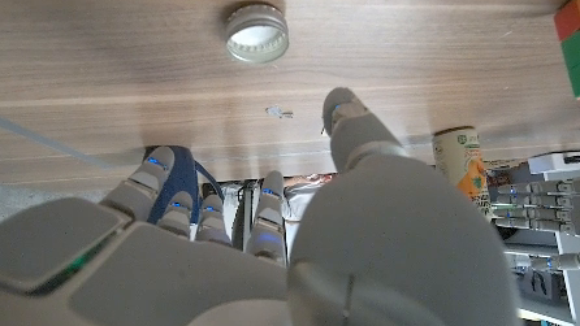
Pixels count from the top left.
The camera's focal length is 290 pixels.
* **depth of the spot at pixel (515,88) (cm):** 33.3
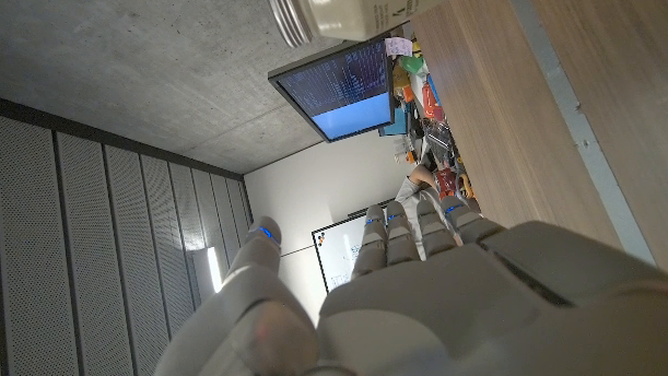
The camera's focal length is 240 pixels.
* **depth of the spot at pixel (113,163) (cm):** 144.1
